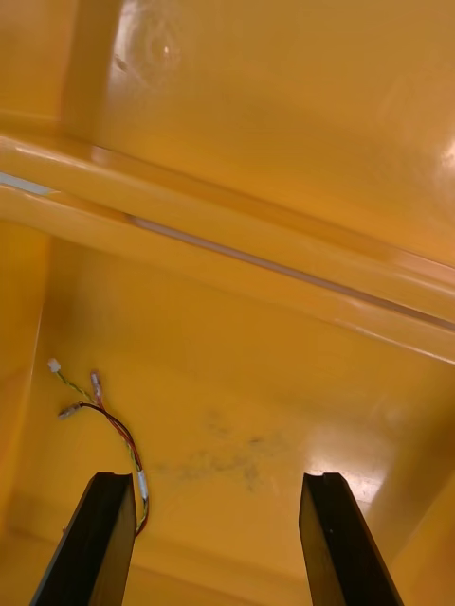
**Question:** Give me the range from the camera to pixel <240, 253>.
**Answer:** 6.2 inches

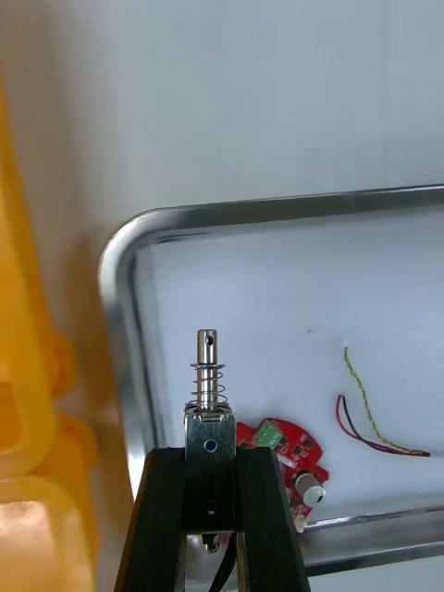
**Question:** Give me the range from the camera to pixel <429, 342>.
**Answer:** 9.8 inches

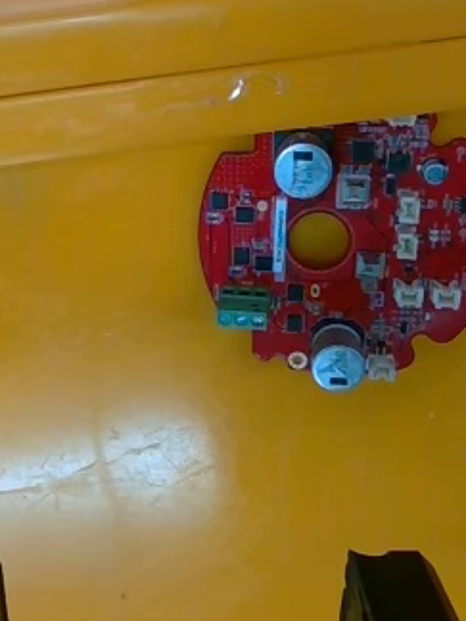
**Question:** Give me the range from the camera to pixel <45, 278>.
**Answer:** 9.6 inches

